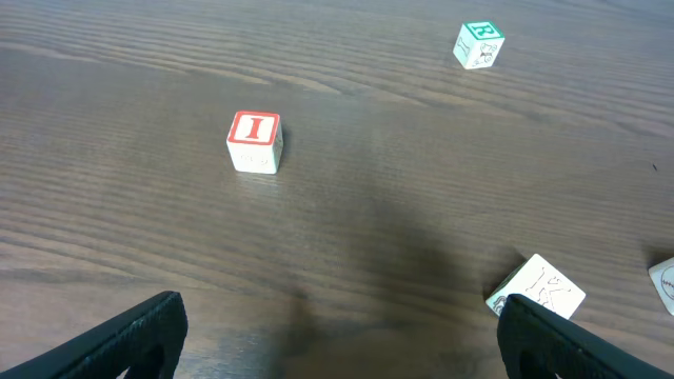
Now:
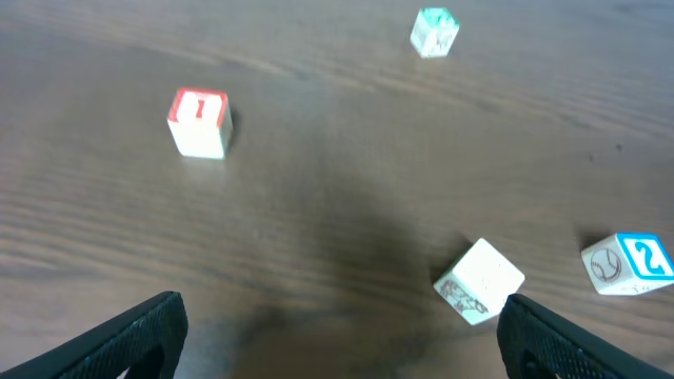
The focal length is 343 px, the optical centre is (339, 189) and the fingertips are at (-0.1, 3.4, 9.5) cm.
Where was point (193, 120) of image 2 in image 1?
[248, 139]
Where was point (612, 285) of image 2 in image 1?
out of view
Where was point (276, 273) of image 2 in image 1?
[326, 284]
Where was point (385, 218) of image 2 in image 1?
[433, 231]
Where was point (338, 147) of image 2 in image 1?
[384, 162]
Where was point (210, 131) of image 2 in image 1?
[263, 149]
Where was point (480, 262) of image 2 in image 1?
[536, 278]
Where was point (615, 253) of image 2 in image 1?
out of view
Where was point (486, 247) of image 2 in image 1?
[541, 263]
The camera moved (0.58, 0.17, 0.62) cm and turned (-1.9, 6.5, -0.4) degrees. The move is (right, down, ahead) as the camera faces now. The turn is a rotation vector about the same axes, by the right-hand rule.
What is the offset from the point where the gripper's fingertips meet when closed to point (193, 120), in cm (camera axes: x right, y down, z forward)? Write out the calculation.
Match in image 1: (248, 139)
Lens distortion: small, but the point shifts too little to triangulate reliably
Depth by eye ≈ 20.7 cm
Right of the camera = (x - centre x) · depth / focal length = (193 - 339) · 20.7 / 343 = -8.8 cm
Down from the camera = (y - centre y) · depth / focal length = (120 - 189) · 20.7 / 343 = -4.2 cm
Offset = (right, down, depth) - fingertips = (-8.8, -4.2, 20.7) - (-0.1, 3.4, 9.5) = (-8.7, -7.6, 11.2) cm
Would closing now pinch that exact spot? no
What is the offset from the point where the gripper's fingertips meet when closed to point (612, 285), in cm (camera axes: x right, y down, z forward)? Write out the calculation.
Match in image 1: out of view, so can't triangulate
Depth by eye ≈ 20.7 cm
Right of the camera ≈ 16.7 cm
Down from the camera ≈ 5.9 cm
Offset = (right, down, depth) - fingertips = (16.7, 5.9, 20.7) - (-0.1, 3.4, 9.5) = (16.8, 2.5, 11.2) cm
Would closing now pinch that exact spot? no
